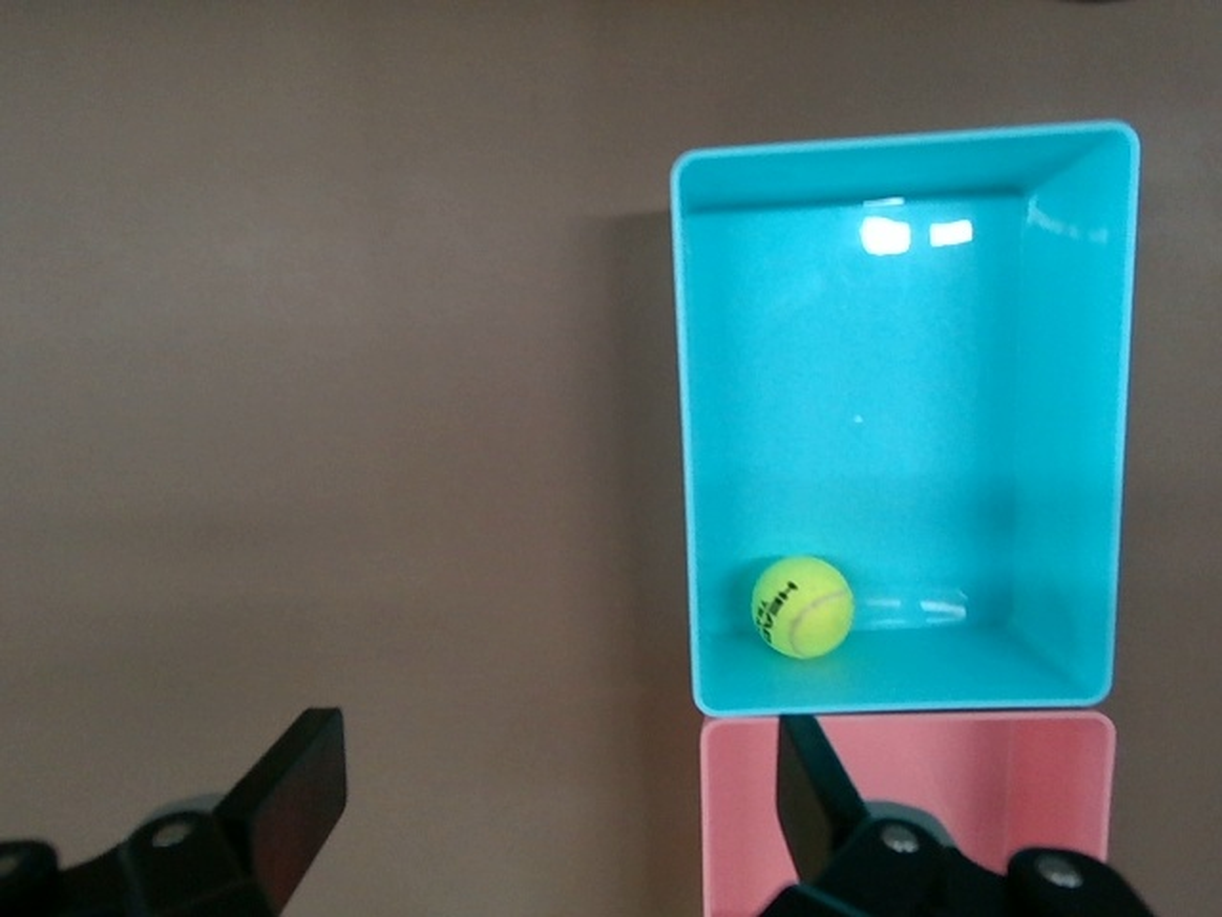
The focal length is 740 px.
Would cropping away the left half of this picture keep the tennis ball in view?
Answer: Yes
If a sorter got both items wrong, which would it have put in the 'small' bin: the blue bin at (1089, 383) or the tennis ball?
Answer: The blue bin
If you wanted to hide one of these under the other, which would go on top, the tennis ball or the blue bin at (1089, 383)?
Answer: The blue bin
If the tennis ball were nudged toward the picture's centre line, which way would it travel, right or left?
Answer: Left
